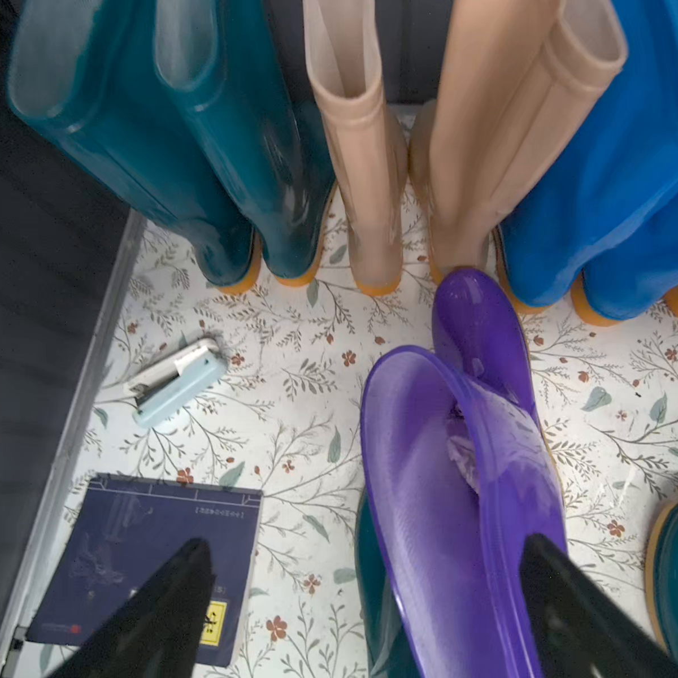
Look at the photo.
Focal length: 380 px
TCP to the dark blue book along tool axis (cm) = 19.5
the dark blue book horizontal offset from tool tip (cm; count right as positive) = -21.9
